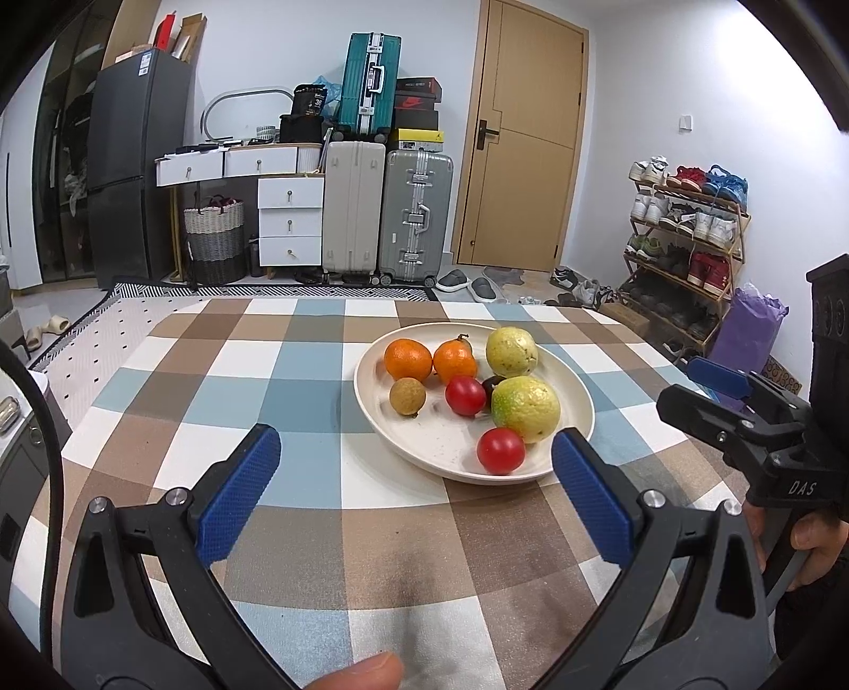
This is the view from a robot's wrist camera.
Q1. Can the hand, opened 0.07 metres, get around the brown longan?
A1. yep

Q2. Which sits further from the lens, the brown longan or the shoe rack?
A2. shoe rack

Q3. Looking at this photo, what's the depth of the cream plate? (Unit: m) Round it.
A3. 0.31

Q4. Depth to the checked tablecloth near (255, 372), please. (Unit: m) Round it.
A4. 0.32

